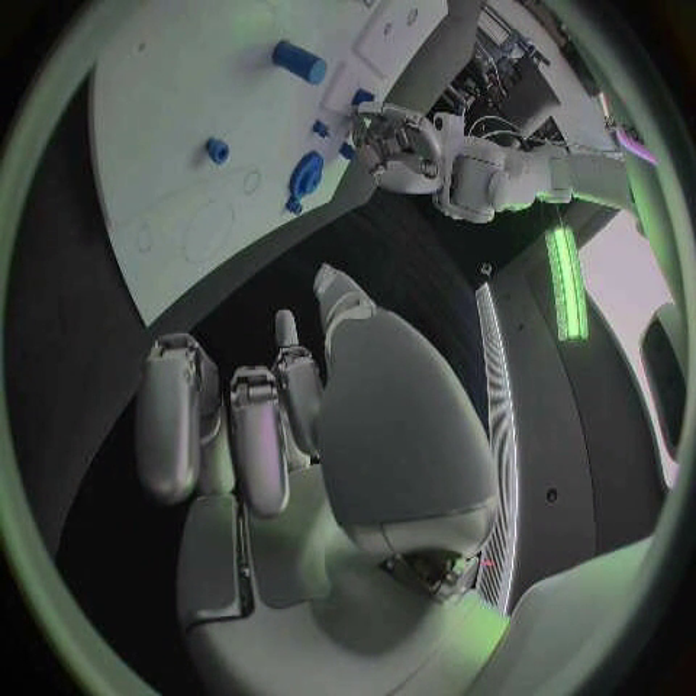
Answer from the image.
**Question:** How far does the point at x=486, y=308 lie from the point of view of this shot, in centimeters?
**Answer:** 203.9 centimetres.

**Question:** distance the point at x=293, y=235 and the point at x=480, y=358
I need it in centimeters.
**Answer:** 208.8 centimetres.

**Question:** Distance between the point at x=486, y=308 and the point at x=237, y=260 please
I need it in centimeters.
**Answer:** 267.2 centimetres.

